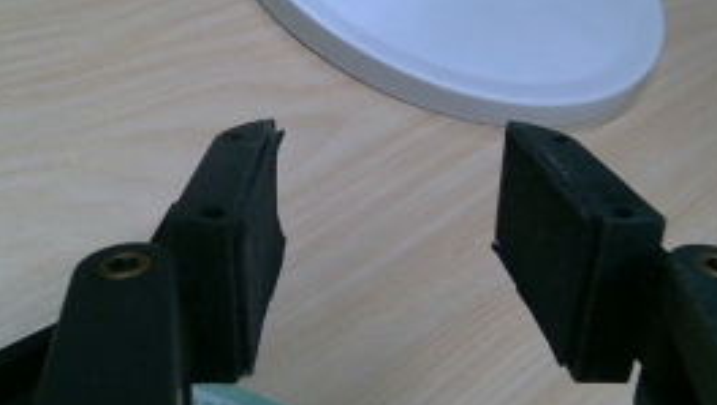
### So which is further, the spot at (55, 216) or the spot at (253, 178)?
spot at (55, 216)

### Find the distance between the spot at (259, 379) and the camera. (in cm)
14.8

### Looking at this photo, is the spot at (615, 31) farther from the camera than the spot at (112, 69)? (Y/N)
Y

